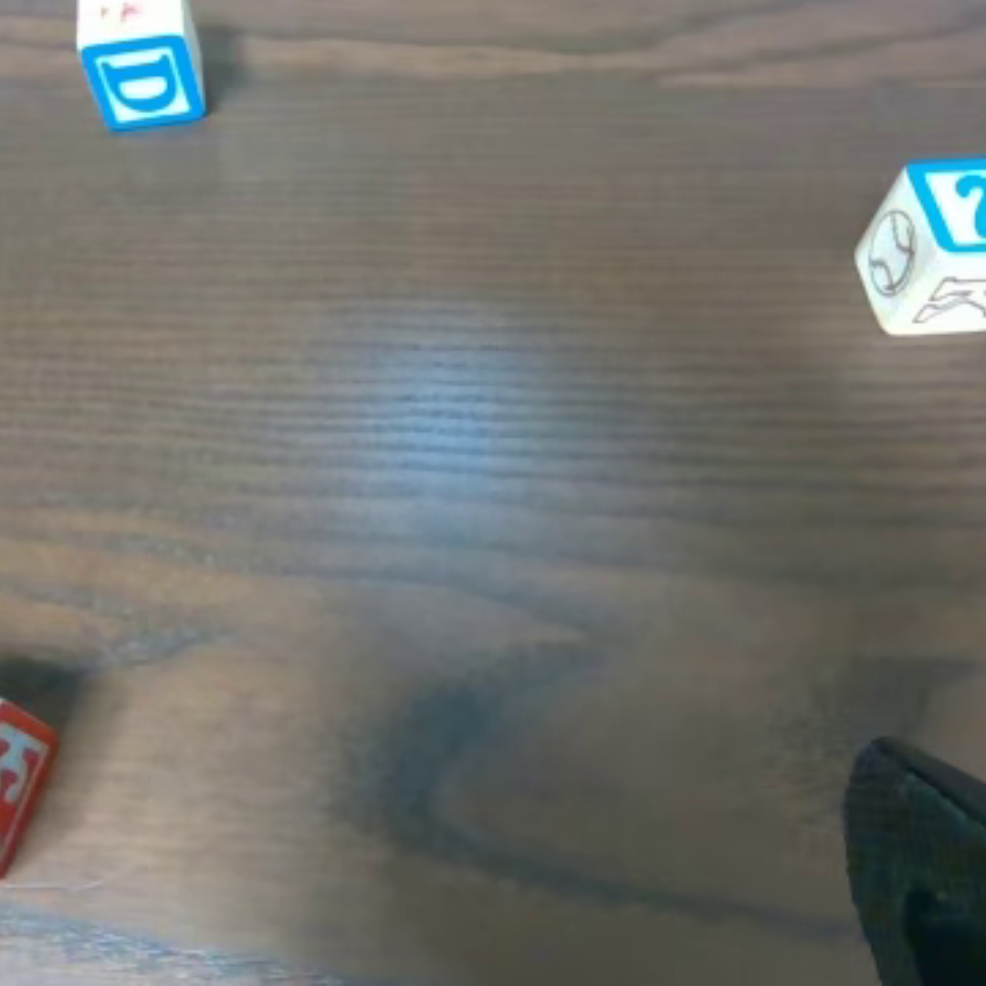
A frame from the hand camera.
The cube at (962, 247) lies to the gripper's right.
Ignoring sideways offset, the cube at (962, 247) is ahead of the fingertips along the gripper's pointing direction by 13.3 centimeters.
